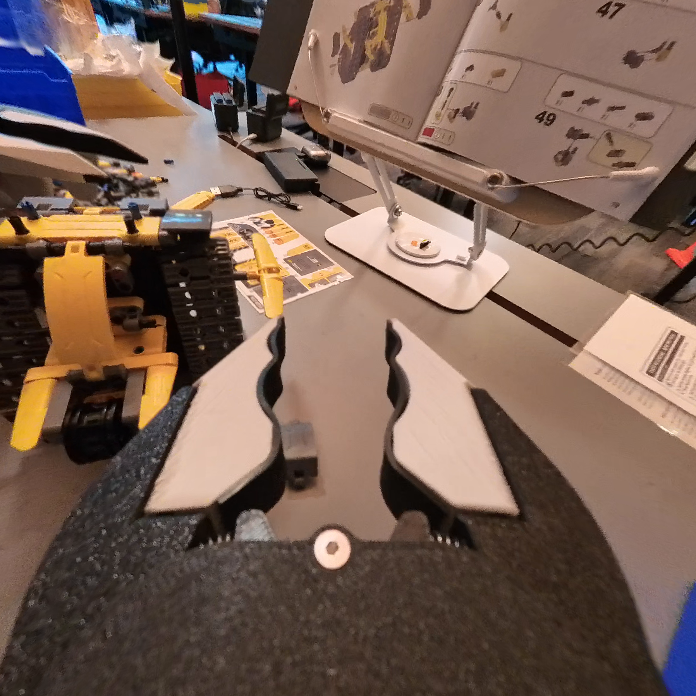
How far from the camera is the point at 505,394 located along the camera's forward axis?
28.6cm

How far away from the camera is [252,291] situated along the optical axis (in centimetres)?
33.6

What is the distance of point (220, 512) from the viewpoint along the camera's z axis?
6.1 cm

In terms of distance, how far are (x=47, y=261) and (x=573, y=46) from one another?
33.5cm

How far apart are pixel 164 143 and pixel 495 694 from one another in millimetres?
798

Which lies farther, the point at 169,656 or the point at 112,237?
the point at 112,237

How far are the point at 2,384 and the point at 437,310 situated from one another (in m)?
0.359

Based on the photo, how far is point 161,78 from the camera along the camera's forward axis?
2.223ft

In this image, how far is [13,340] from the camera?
6.61 inches

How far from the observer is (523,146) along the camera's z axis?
23.5 centimetres

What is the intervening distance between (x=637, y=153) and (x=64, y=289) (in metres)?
0.343

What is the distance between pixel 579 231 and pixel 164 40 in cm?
434.8

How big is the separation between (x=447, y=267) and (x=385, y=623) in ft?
1.376

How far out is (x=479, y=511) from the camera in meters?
0.063

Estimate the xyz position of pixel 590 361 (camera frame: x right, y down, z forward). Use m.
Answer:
(0.251, 0.015, 0.332)

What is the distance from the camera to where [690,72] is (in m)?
0.190

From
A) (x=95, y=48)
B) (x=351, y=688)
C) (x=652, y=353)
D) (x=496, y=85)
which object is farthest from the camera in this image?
(x=95, y=48)

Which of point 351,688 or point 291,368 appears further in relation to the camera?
point 291,368

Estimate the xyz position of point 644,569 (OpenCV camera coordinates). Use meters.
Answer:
(0.187, 0.141, 0.202)

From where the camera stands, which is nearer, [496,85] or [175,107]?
[496,85]

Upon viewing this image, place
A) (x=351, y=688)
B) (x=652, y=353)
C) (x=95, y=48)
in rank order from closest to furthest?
(x=351, y=688) → (x=652, y=353) → (x=95, y=48)

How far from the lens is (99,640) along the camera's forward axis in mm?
41

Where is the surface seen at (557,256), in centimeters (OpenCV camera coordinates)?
(139.1, -60.5, 212.2)
